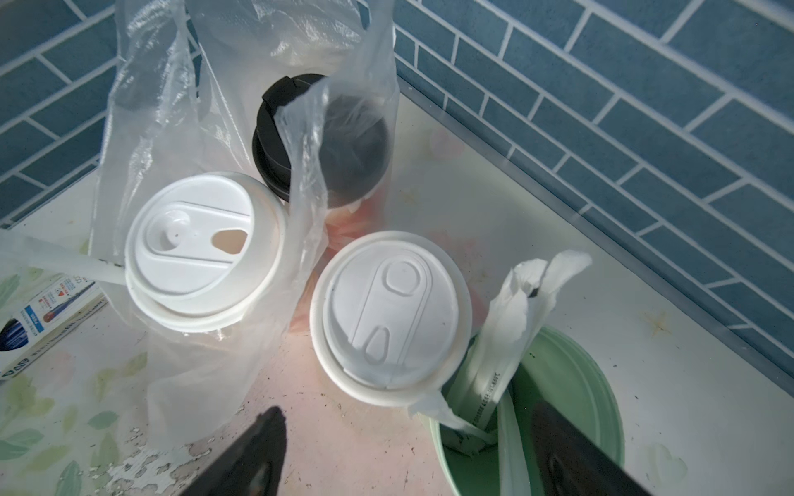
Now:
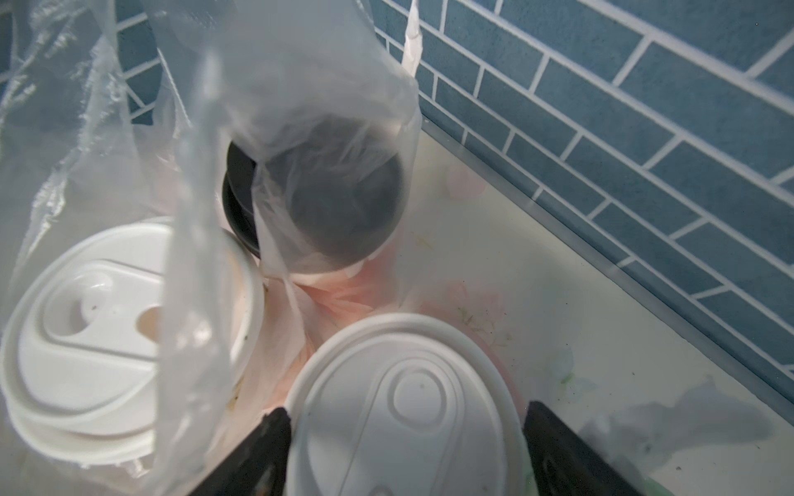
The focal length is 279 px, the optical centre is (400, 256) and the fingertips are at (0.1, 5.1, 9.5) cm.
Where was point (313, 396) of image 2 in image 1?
[334, 280]
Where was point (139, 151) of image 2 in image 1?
[199, 122]
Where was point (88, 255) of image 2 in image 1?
[169, 198]
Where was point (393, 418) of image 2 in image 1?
[386, 289]
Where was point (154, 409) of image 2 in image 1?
[236, 289]
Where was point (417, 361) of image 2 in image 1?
[401, 256]
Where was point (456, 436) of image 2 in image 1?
[426, 296]
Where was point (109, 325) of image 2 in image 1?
[193, 243]
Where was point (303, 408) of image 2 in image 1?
[329, 286]
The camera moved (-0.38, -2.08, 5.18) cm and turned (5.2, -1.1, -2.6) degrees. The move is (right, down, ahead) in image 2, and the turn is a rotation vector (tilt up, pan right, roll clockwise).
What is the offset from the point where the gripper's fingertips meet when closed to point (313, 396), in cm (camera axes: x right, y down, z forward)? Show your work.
Match in image 1: (334, 280)
Lens distortion: small
Without the rotation = (334, 280) rotated by (-5.2, 1.1, 2.6) degrees = (337, 303)
Disparity in y = 303 - 396 = -93 px
Pixels from centre = 303 - 256 = 47 px
Depth = (focal length * move down - pixels from centre * move ahead) / disparity = (279 * (-2.08) - 47 * 5.18) / (-93) = (-580.32 - 243.46) / (-93) = -823.78 / (-93) = 8.9 cm
Right of the camera ≈ -2.8 cm
Down from the camera ≈ 4.1 cm
From the fingertips = (right, down, depth) - fingertips = (-2.8, 4.1, 8.9) - (0.1, 5.1, 9.5) = (-2.9, -1.0, -0.6) cm
Would the fingertips close on that exact spot? maybe
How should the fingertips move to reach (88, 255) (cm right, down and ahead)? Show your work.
Match in image 1: (169, 198)
Lens distortion: small
Without the rotation = (169, 198) rotated by (-5.2, 1.1, 2.6) degrees = (184, 215)
Disparity in x = 184 - 88 = 96 px
Pixels from centre = 184 - 400 = -216 px
Depth = (focal length * move right - pixels from centre * move ahead) / disparity = (279 * (-0.38) - (-216) * 5.18) / 96 = (-106.02 - (-1118.88)) / 96 = 1012.86 / 96 = 10.6 cm
Right of the camera = (x - centre x) * depth / focal length = (88 - 400) * 10.6 / 279 = -11.9 cm
Down from the camera = (y - centre y) * depth / focal length = (255 - 256) * 10.6 / 279 = 0.0 cm
From the fingertips = (right, down, depth) - fingertips = (-11.9, 0.0, 10.6) - (0.1, 5.1, 9.5) = (-12.0, -5.1, 1.1) cm
Would the fingertips close on that exact spot? no
